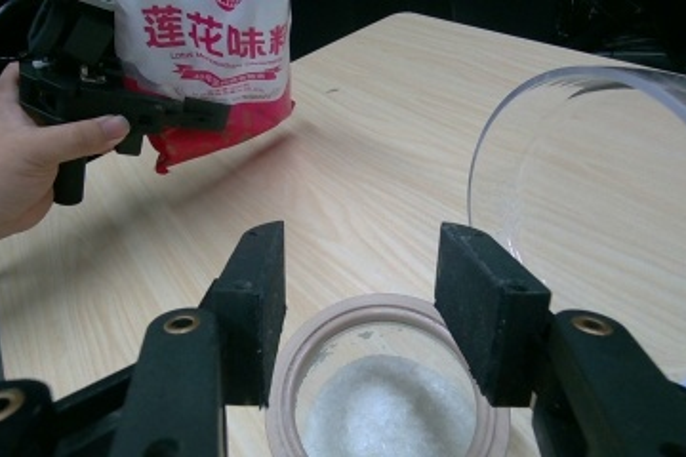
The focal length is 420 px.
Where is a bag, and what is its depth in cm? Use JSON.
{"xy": [201, 48], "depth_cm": 28.5}
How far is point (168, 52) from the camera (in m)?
0.28
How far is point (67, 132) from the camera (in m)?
0.26
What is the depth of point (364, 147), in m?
0.39
